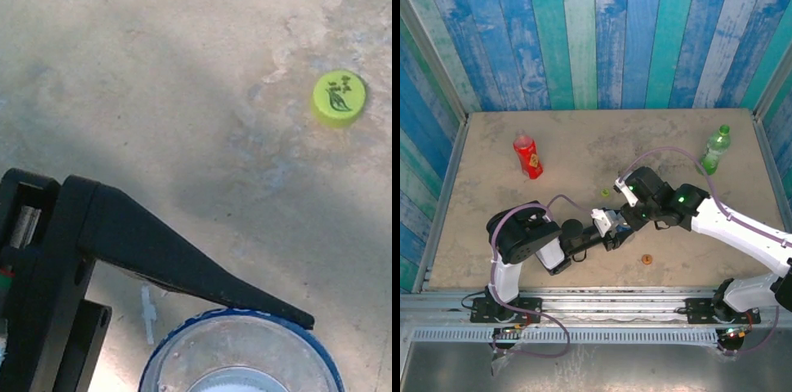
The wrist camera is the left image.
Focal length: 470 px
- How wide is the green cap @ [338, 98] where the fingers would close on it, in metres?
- 0.03 metres
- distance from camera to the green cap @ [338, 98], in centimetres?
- 26 centimetres
